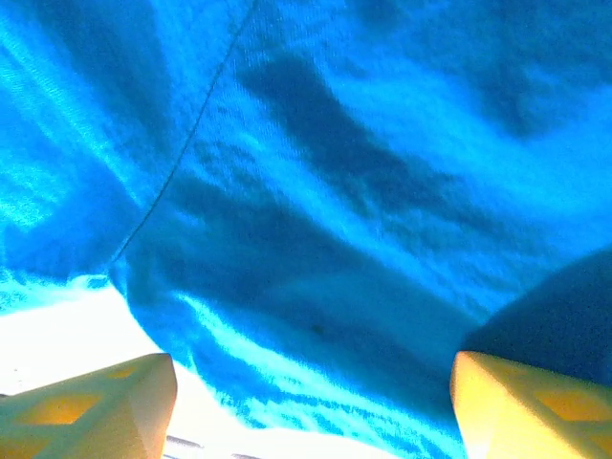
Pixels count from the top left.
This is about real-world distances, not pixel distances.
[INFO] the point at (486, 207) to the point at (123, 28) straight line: 9.0 cm
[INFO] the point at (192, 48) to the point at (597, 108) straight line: 7.9 cm
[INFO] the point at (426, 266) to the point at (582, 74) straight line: 4.5 cm
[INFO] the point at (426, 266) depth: 8.4 cm
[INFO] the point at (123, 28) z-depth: 8.7 cm
